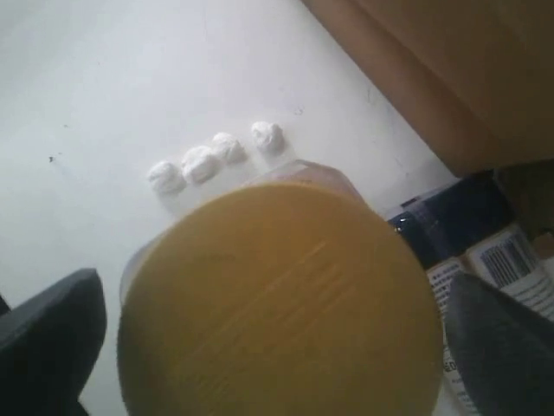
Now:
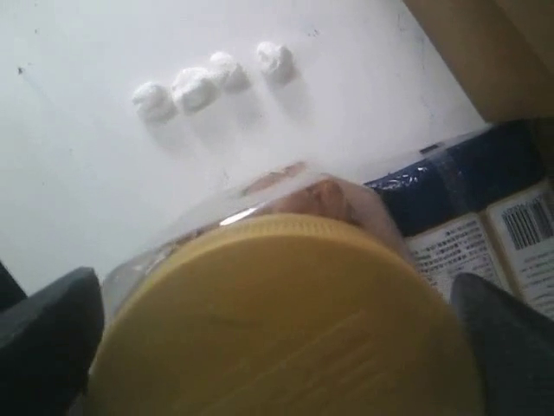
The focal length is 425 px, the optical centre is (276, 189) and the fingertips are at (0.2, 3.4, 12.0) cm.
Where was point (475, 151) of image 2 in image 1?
[448, 201]
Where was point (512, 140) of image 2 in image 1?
[478, 190]
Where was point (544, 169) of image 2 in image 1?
[513, 213]
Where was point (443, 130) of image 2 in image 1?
[418, 186]
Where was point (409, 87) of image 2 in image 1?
[384, 151]
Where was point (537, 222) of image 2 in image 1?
[513, 261]
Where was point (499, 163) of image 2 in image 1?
[470, 210]
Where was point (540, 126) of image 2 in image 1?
[503, 175]
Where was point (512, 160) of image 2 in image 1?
[481, 207]
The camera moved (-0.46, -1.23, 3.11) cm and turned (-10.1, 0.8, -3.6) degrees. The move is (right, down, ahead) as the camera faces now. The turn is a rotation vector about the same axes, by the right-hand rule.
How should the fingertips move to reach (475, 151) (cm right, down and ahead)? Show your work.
Match in image 1: (448, 201)
Lens distortion: small
Without the rotation = (448, 201) rotated by (10.1, -0.8, 3.6) degrees = (444, 137)
Shift in x = 444 − 475 = -31 px
Pixels from centre = 444 − 276 = 168 px
Depth = (focal length × move right − pixels from centre × move ahead) / shift = (425 × (-0.46) − 168 × 3.11) / (-31) = (-195.5 − 522.48) / (-31) = -717.98 / (-31) = 23.2 cm
Right of the camera = (x − centre x) × depth / focal length = (475 − 276) × 23.2 / 425 = 10.9 cm
Down from the camera = (y − centre y) × depth / focal length = (151 − 189) × 23.2 / 425 = -2.1 cm
From the fingertips = (right, down, depth) − fingertips = (10.9, -2.1, 23.2) − (0.2, 3.4, 12.0) = (10.7, -5.5, 11.2) cm
Is that point where the fingertips would close? no
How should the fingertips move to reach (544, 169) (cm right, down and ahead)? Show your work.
Match in image 1: (513, 213)
Lens distortion: small
Without the rotation = (513, 213) rotated by (10.1, -0.8, 3.6) degrees = (506, 153)
Shift in x = 506 − 544 = -38 px
Pixels from centre = 506 − 276 = 230 px
Depth = (focal length × move right − pixels from centre × move ahead) / shift = (425 × (-0.46) − 230 × 3.11) / (-38) = (-195.5 − 715.3) / (-38) = -910.8 / (-38) = 24.0 cm
Right of the camera = (x − centre x) × depth / focal length = (544 − 276) × 24.0 / 425 = 15.1 cm
Down from the camera = (y − centre y) × depth / focal length = (169 − 189) × 24.0 / 425 = -1.1 cm
From the fingertips = (right, down, depth) − fingertips = (15.1, -1.1, 24.0) − (0.2, 3.4, 12.0) = (14.9, -4.5, 12.0) cm
Is that point where the fingertips would close? no
